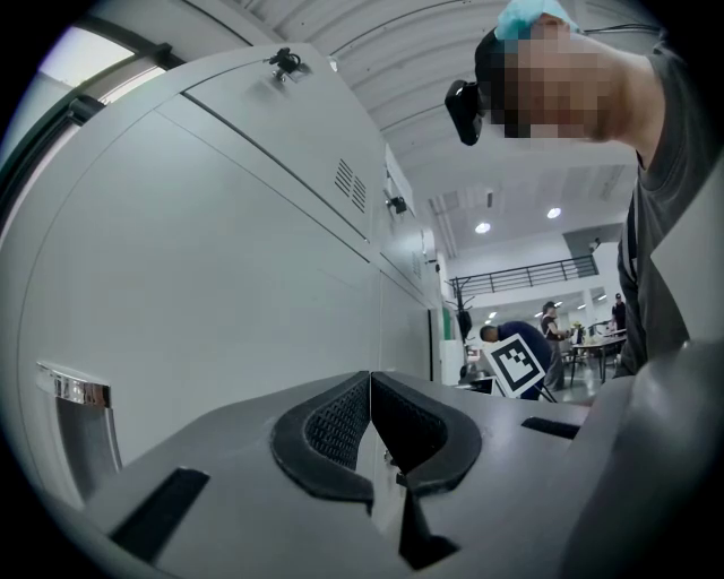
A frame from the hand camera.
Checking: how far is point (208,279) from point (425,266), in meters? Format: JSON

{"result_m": 0.569}

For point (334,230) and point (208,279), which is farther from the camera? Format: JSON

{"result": "point (334,230)"}

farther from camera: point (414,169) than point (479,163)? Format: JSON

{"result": true}

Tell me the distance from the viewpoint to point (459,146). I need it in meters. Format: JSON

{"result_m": 1.164}

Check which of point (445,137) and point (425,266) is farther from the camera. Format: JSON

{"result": "point (445,137)"}

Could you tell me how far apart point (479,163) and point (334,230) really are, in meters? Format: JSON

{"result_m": 1.807}

